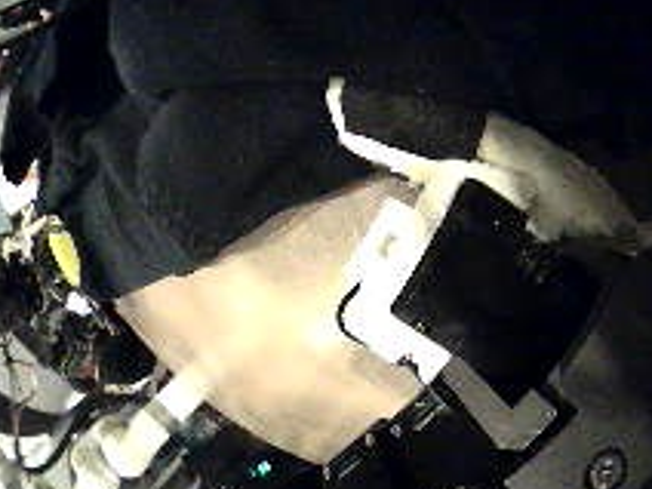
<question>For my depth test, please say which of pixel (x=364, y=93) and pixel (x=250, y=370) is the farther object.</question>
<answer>pixel (x=250, y=370)</answer>
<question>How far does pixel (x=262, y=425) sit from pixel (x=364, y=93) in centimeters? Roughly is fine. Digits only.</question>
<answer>36</answer>
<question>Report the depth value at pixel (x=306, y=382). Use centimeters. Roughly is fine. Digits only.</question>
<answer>15</answer>
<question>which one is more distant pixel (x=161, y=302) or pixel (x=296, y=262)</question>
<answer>pixel (x=161, y=302)</answer>
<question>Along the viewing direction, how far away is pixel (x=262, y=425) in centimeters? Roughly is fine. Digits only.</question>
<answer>25</answer>
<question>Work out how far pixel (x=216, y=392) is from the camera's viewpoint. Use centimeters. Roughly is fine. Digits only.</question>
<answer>27</answer>
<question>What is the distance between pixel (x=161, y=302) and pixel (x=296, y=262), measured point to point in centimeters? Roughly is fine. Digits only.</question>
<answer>21</answer>
